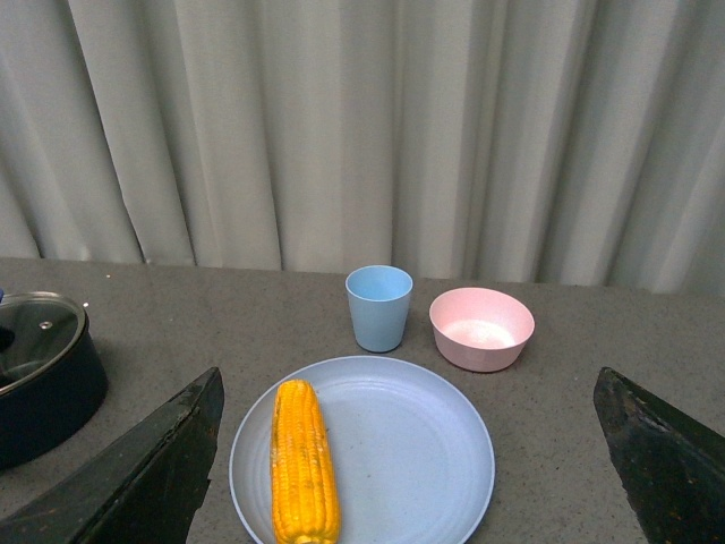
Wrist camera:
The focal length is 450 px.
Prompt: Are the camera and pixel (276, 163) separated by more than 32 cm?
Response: yep

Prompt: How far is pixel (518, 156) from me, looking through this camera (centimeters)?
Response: Looks like 61.0 cm.

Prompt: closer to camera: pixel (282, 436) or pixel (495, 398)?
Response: Going with pixel (282, 436).

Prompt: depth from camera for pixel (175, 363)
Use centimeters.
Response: 53.1 cm, roughly.

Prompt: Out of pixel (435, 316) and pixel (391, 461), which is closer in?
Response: Pixel (391, 461), it seems.

